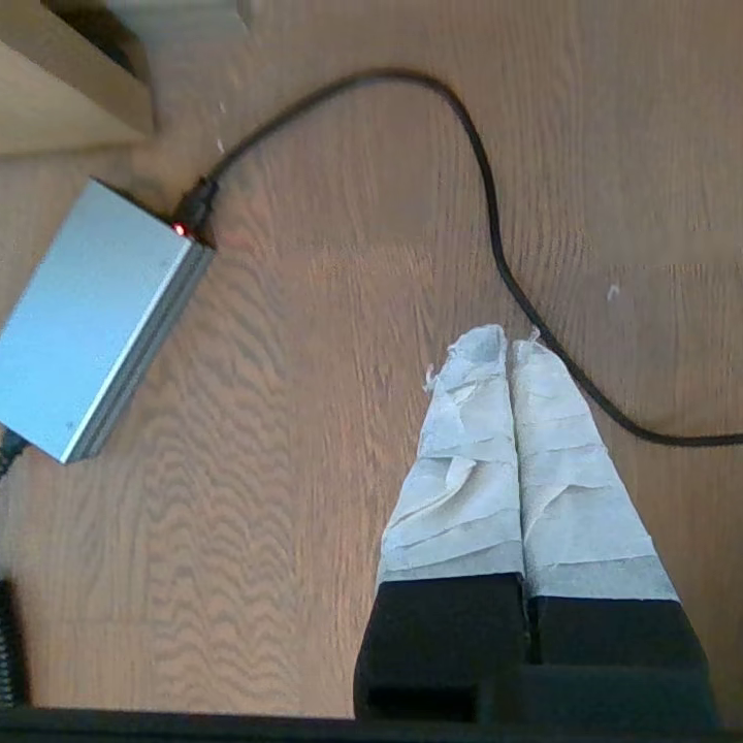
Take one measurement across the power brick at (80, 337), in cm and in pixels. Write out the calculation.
True size ≈ 21.9 cm
Endpoints: (22, 438), (152, 214)
Apparent size = √((152 − 22)² + (438 − 214)²) = 259 px
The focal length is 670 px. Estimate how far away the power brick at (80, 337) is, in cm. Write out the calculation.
Distance from the camera = focal length × true size / apparent size = 670 × 21.9 / 259 = 56.7 cm
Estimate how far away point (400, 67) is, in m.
0.585
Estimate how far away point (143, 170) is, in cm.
60.1
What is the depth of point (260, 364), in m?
0.601
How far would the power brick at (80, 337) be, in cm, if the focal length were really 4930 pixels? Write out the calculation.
Distance from the camera = focal length × true size / apparent size = 4930 × 21.9 / 259 = 416.9 cm
